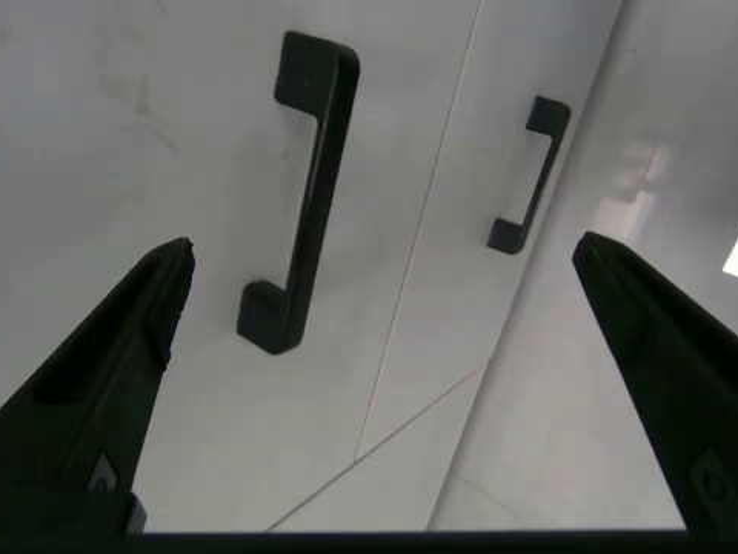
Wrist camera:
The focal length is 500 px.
Measured from the camera, the drawer handles located at (319, 196) are 15.5 cm away.
Between point (546, 353) and point (672, 399), the object deeper in the scene is point (546, 353).
The distance between the camera and point (509, 502) comes out to 58.2 cm.
A string stretched from point (272, 223) to the drawer handles located at (319, 196) would measure 2.1 cm.
Comparing point (309, 53) with point (272, 223), the nearer to the camera is point (309, 53).
The camera is separated from point (372, 171) by 21.0 cm.
